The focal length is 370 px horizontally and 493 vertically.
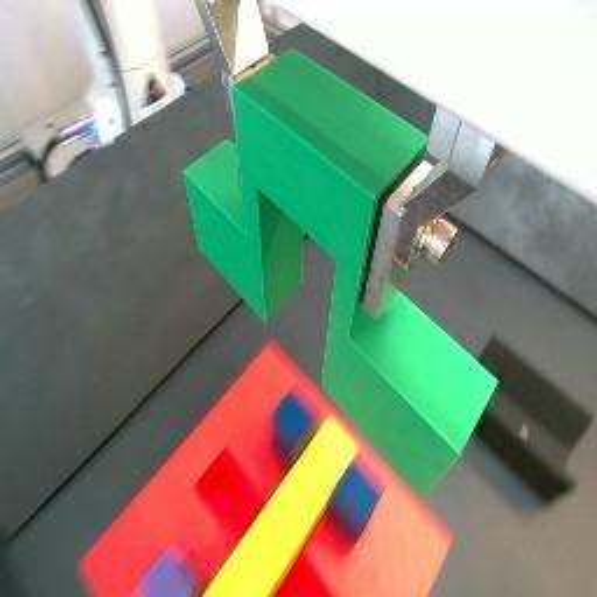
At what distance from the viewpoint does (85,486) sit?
39.3 cm

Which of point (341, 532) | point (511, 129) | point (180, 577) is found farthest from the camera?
point (341, 532)

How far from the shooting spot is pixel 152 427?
0.424 meters

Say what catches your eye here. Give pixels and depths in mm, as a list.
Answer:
- yellow bar (292, 514): 304 mm
- red board (164, 518): 327 mm

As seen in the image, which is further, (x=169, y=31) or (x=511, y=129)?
(x=169, y=31)

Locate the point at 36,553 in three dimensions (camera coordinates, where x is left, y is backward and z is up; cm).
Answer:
(25.5, -36.2, -19.0)

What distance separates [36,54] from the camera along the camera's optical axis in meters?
0.757

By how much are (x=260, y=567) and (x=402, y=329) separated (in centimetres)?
20.8

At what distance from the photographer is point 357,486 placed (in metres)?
0.291

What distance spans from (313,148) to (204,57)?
91.0cm

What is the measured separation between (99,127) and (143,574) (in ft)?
1.575

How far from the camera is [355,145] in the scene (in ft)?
0.397

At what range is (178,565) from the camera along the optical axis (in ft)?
0.858

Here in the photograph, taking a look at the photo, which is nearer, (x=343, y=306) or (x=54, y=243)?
(x=343, y=306)

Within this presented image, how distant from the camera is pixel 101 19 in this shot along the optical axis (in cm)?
46.1

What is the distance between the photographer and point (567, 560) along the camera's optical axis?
36.4 cm

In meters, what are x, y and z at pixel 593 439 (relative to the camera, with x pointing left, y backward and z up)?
(-0.352, -0.422, -0.121)

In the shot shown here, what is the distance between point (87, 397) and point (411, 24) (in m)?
0.430
